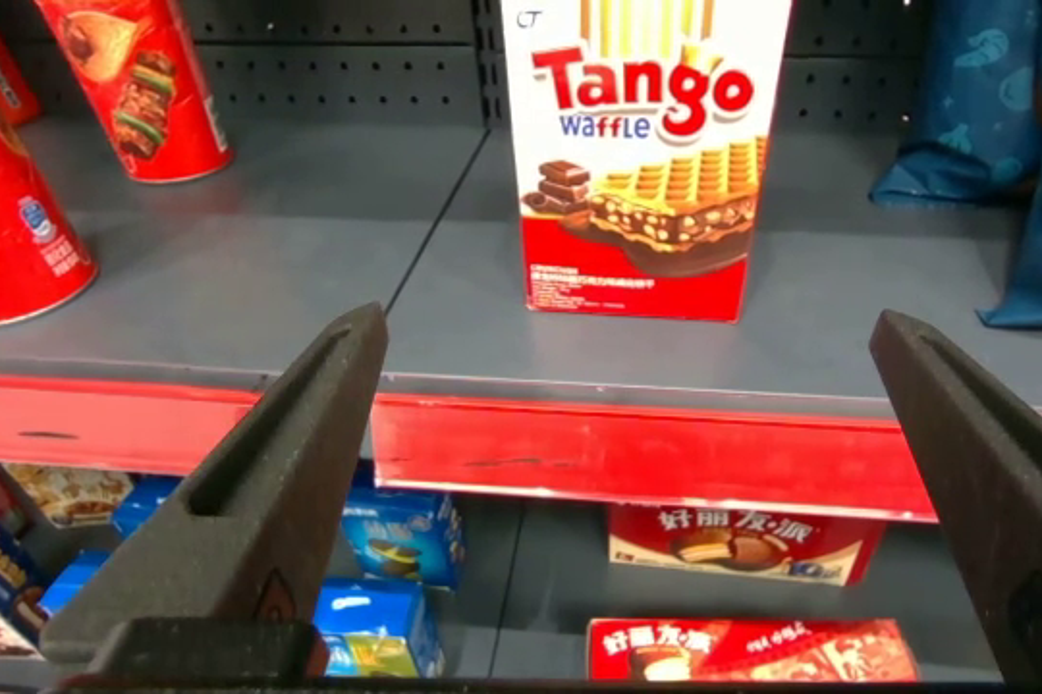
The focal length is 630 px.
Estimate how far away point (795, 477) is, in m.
0.262
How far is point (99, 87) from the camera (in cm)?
37.8
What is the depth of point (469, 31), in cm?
46.6
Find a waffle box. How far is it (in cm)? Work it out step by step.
Location: (639, 157)
Edge pixels: (514, 160), (767, 160)
Apparent size = 767 - 514 = 253 px
True size ≈ 10.9 cm
Depth = focal length × true size / apparent size = 630 × 10.9 / 253 = 27.1 cm
